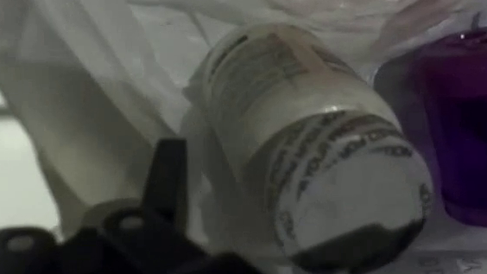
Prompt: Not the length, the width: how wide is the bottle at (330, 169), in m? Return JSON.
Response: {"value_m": 0.041}

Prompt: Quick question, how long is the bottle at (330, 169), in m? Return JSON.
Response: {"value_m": 0.078}

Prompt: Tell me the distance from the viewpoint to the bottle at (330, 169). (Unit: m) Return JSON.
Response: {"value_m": 0.144}

